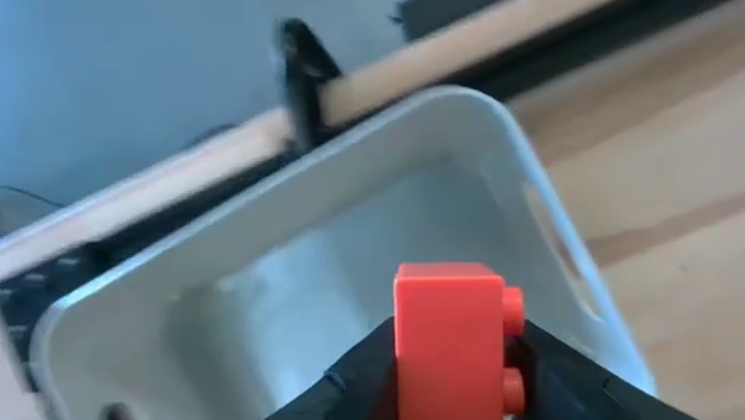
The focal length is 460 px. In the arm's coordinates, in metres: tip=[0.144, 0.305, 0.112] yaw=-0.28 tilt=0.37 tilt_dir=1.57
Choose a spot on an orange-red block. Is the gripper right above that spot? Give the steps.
Orange-red block: pixel (448, 355)
Where the gripper would land: (459, 340)
Error right in the picture ≈ -0.002 m
Error up in the picture ≈ 0.003 m
Picture right, in the arm's axes = (cos(yaw), sin(yaw)) = (cos(-0.28), sin(-0.28)) = (0.961, -0.276)
Picture up, in the arm's axes = (-sin(yaw), cos(yaw)) = (0.276, 0.961)
Move = error right · picture right + error up · picture up = -0.002 · (0.961, -0.276) + 0.003 · (0.276, 0.961) = (-0.001, 0.003) m
Goal = tip + move = (0.144, 0.305) + (-0.001, 0.003) = (0.143, 0.308) m
Length of the move = √((-0.001)² + 0.003²) = 0.003 m
Lined up (within 0.02 m)? 0.003 < 0.02, so yes
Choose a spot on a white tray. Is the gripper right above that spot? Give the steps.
White tray: pixel (314, 285)
Where the gripper would land: (459, 340)
Error right in the picture ≈ -0.078 m
Error up in the picture ≈ 0.007 m
Picture right, in the arm's axes = (cos(yaw), sin(yaw)) = (cos(-0.28), sin(-0.28)) = (0.961, -0.276)
Picture up, in the arm's axes = (-sin(yaw), cos(yaw)) = (0.276, 0.961)
Move = error right · picture right + error up · picture up = -0.078 · (0.961, -0.276) + 0.007 · (0.276, 0.961) = (-0.073, 0.028) m
Goal = tip + move = (0.144, 0.305) + (-0.073, 0.028) = (0.071, 0.333) m
Length of the move = √((-0.073)² + 0.028²) = 0.078 m
Lined up (within 0.02 m)? 0.078 ≥ 0.02, so no
